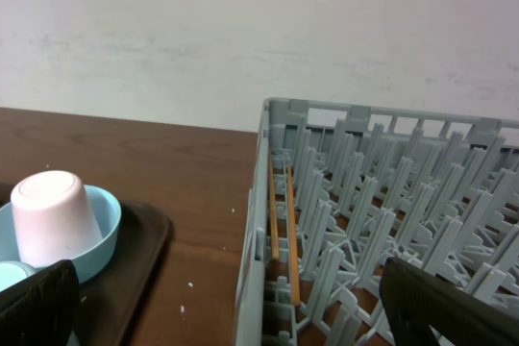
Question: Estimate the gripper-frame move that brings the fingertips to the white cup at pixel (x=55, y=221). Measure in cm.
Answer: 13.6 centimeters to the left; 7.0 centimeters down; 13.9 centimeters forward

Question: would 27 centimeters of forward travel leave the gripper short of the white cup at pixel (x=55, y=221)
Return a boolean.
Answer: False

